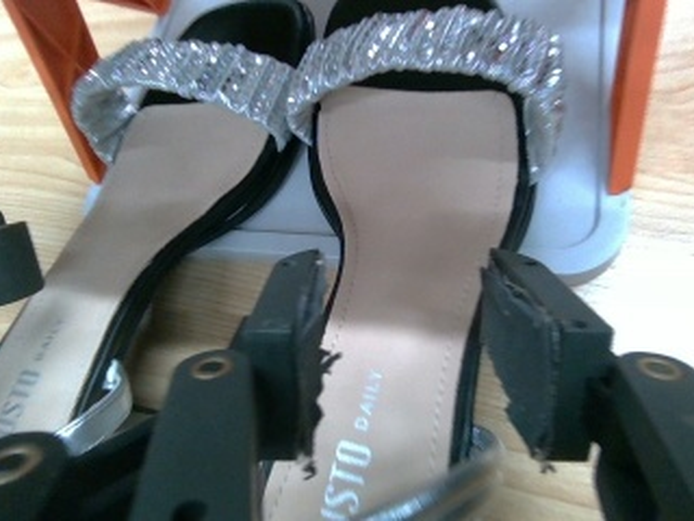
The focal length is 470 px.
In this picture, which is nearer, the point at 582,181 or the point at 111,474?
the point at 111,474

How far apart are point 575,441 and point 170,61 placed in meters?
0.189

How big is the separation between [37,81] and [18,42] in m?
0.053

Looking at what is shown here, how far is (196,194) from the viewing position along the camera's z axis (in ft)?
0.645

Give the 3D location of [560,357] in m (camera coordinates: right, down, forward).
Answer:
(0.032, 0.014, 0.069)

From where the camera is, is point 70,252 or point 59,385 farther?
point 70,252

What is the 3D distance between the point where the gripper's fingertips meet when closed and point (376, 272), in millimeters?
38

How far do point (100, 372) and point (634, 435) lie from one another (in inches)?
6.16

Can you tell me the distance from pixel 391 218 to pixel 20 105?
0.283 metres

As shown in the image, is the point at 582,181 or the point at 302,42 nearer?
the point at 582,181

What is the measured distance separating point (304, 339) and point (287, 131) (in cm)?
13.4

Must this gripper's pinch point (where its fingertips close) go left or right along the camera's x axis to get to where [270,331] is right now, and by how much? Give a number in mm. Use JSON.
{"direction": "left", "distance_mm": 25}

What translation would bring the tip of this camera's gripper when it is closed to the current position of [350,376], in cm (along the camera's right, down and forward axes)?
(-1.2, 2.6, 2.0)

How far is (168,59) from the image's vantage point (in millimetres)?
188

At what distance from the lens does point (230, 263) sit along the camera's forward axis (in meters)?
0.212

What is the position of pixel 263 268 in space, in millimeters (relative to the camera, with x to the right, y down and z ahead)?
(-36, 3, 205)

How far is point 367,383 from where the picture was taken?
130mm

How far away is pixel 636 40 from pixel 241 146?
145 millimetres

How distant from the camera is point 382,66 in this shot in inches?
6.13

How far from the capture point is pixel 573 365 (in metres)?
0.069

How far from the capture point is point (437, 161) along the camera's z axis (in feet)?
0.542

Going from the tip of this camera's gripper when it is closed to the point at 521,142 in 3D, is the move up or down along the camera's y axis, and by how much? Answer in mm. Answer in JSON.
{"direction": "up", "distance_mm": 47}

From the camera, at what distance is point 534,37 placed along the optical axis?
5.79 inches

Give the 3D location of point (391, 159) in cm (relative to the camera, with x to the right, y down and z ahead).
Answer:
(1.6, -3.7, 17.2)

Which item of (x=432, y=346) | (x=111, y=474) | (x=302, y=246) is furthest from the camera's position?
(x=302, y=246)

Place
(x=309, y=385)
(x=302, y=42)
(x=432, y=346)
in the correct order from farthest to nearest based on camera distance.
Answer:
(x=302, y=42)
(x=432, y=346)
(x=309, y=385)

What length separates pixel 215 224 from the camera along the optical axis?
0.192 m
